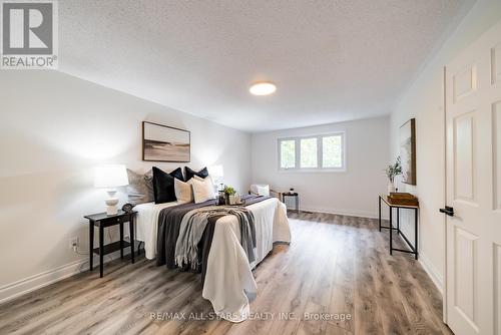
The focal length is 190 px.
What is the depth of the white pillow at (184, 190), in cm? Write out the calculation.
Opposite edges: (182, 180), (182, 203)
True size ≈ 35.1 cm
Apparent size = 203 - 180 = 23 px
Distance from the camera = focal length · true size / apparent size = 190 · 35.1 / 23 = 290.0 cm
